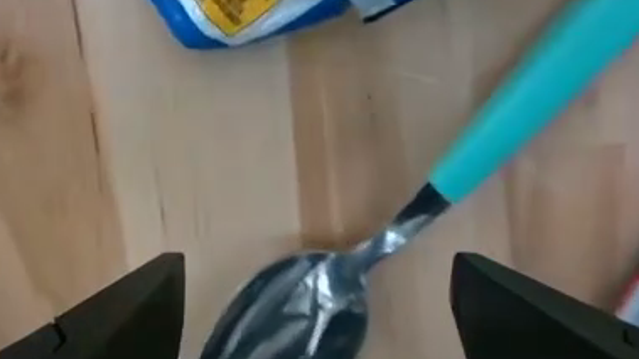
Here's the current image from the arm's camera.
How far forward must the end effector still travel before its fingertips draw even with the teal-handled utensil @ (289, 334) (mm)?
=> 15
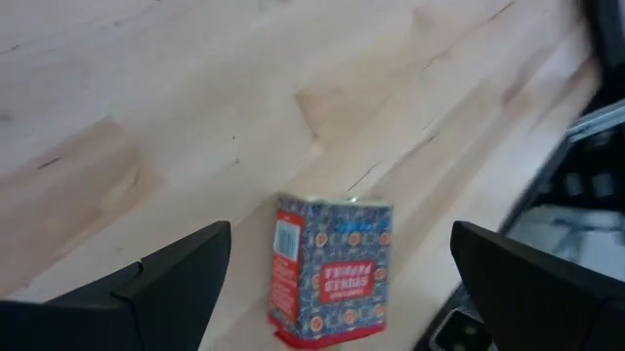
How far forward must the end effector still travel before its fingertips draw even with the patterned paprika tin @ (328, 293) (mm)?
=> 44
